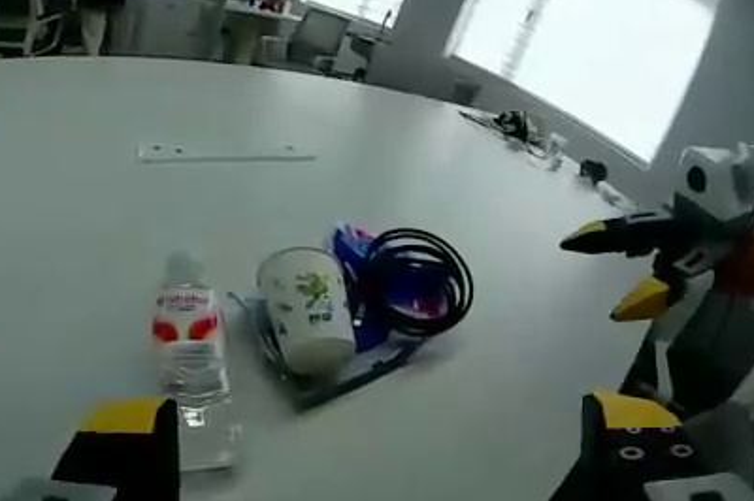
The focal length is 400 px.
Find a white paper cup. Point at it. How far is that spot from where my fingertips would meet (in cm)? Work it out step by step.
Where the fingertips would meet: at (371, 379), depth ≈ 12.4 cm
White paper cup: at (302, 287), depth ≈ 27.8 cm
Forward = object depth − fingertip depth = 27.8 − 12.4 = 15.4 cm
Right of the fingertips ≈ -5.3 cm
Down from the fingertips ≈ -0.7 cm
Total distance = √(forward² + right² + down²) = √(15.4² + (-5.3)² + (-0.7)²) = 16.3 cm
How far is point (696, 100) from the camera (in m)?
1.610
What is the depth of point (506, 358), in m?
0.392
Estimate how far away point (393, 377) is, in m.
0.324
